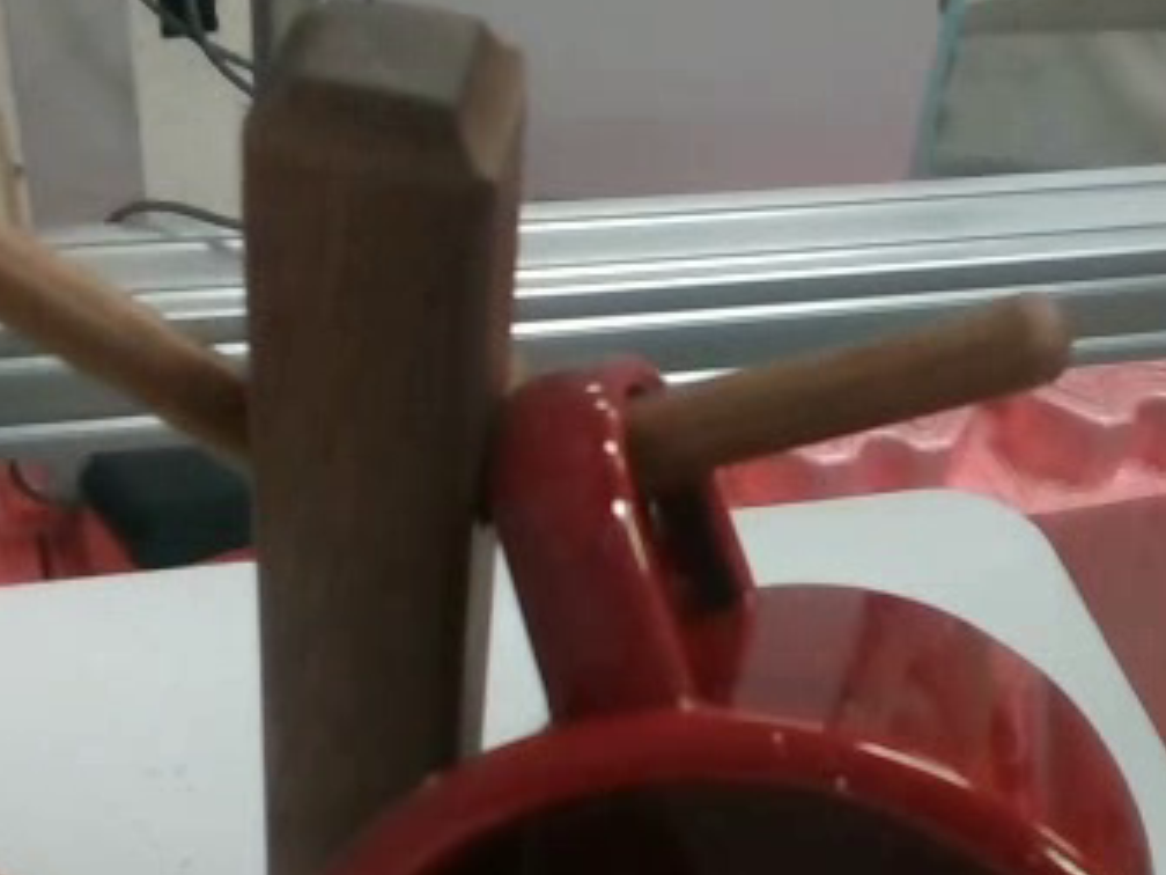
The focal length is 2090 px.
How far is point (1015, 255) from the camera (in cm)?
84.5
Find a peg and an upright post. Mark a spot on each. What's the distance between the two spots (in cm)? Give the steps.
Peg: at (858, 390), depth ~ 20.2 cm
Upright post: at (376, 439), depth ~ 20.4 cm
Difference in the image plane ~ 4.7 cm
Depth difference = 20.4 - 20.2 = 0.2 cm
Straight-line distance = sqrt(difference in the image plane**2 + depth difference**2) = sqrt(4.7**2 + 0.2**2) = 4.7 cm
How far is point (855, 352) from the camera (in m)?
0.20
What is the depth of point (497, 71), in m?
0.19
